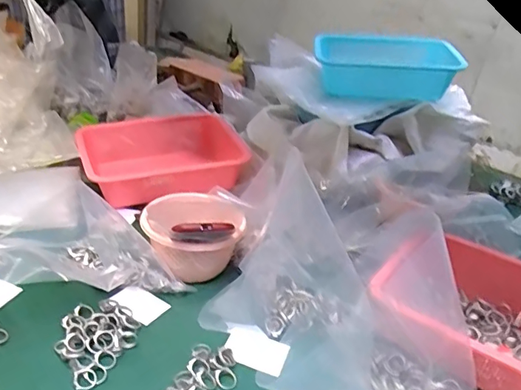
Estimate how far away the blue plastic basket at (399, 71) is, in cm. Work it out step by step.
Opposite edges: (315, 59), (467, 65)
Physical span ≈ 30.3 cm
Span in pixels = √((467 - 315)² + (65 - 59)²) = 152 px
Focal length ≈ 490 px
Distance from the camera = focal length × physical span / span in pixels = 490 × 30.3 / 152 = 97.7 cm
